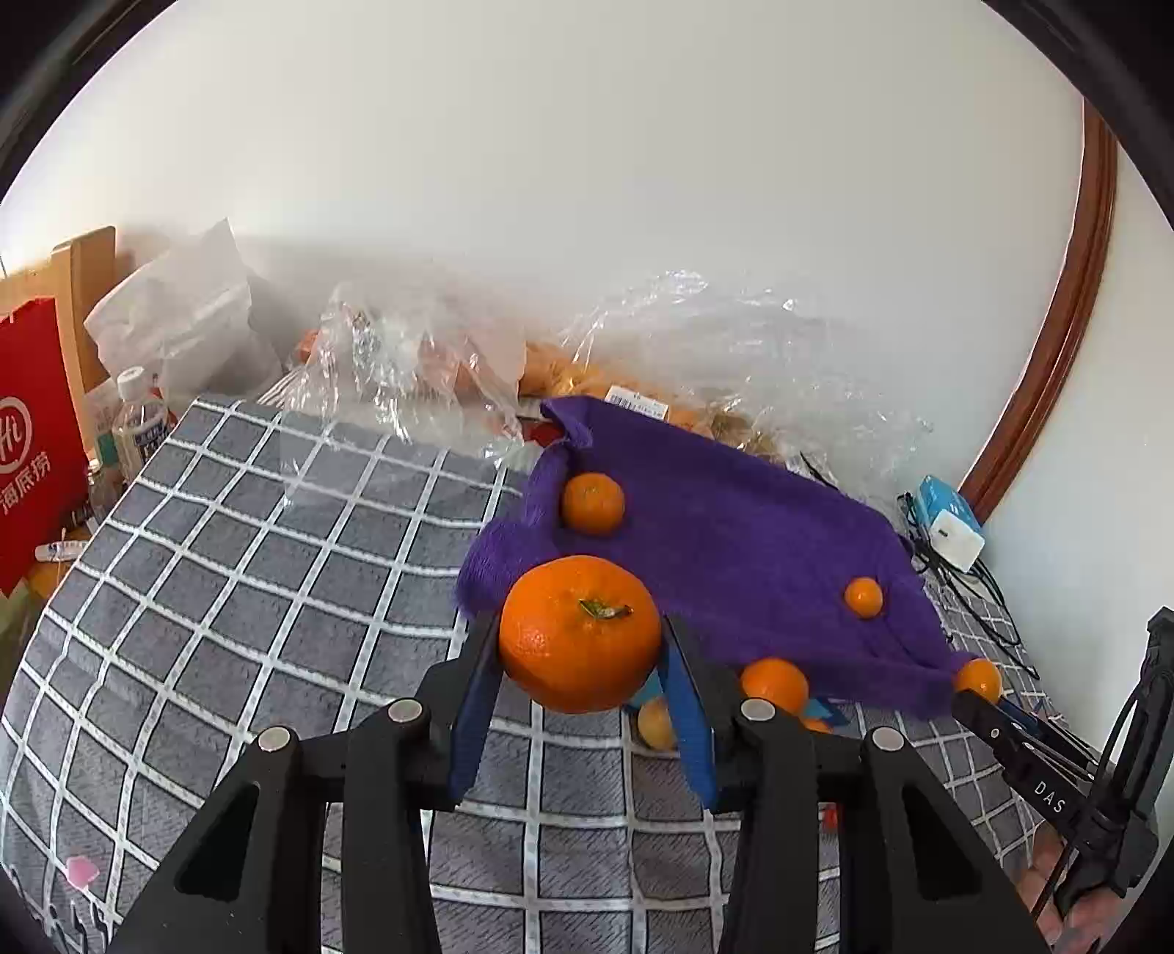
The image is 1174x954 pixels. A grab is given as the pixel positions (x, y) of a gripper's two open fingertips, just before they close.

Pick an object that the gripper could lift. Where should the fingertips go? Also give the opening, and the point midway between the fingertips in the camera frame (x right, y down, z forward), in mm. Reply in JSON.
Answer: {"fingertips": [[842, 581], [867, 628]], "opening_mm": 48, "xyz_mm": [213, 73, 298]}

